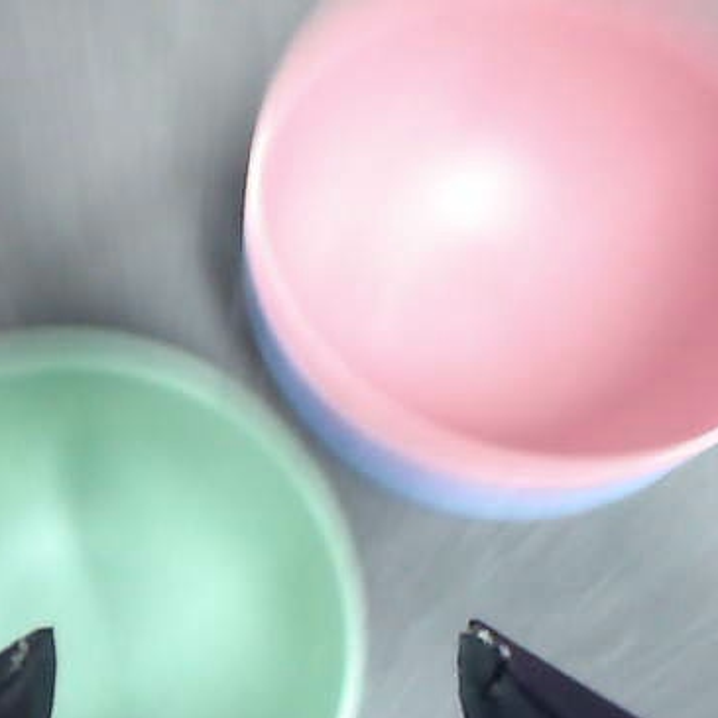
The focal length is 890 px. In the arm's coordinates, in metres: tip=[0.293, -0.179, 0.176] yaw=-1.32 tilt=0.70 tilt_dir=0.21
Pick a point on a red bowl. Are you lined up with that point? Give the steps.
Red bowl: pixel (532, 229)
Spot straight below the gripper: (249, 715)
Offset right in the image ≈ 0.098 m
Offset up in the image ≈ 0.161 m
Image right, in the arm's axes = (cos(yaw), sin(yaw)) = (cos(-1.32), sin(-1.32)) = (0.248, -0.969)
Image up, in the arm's axes = (-sin(yaw), cos(yaw)) = (0.969, 0.248)
Move = offset right · image right + offset up · image up = 0.098 · (0.248, -0.969) + 0.161 · (0.969, 0.248) = (0.180, -0.055) m
New position = tip + move = (0.293, -0.179) + (0.180, -0.055) = (0.473, -0.234) m
Length of the move = √(0.180² + (-0.055)²) = 0.188 m
Lined up (within 0.02 m)? 0.188 ≥ 0.02, so no
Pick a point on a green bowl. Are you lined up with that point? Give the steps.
Green bowl: pixel (119, 571)
Spot straight below the gripper: (249, 715)
Offset right in the image ≈ -0.041 m
Offset up in the image ≈ 0.048 m
Image right, in the arm's axes = (cos(yaw), sin(yaw)) = (cos(-1.32), sin(-1.32)) = (0.248, -0.969)
Image up, in the arm's axes = (-sin(yaw), cos(yaw)) = (0.969, 0.248)
Move = offset right · image right + offset up · image up = -0.041 · (0.248, -0.969) + 0.048 · (0.969, 0.248) = (0.036, 0.052) m
New position = tip + move = (0.293, -0.179) + (0.036, 0.052) = (0.329, -0.127) m
Length of the move = √(0.036² + 0.052²) = 0.063 m
Lined up (within 0.02 m)? 0.063 ≥ 0.02, so no
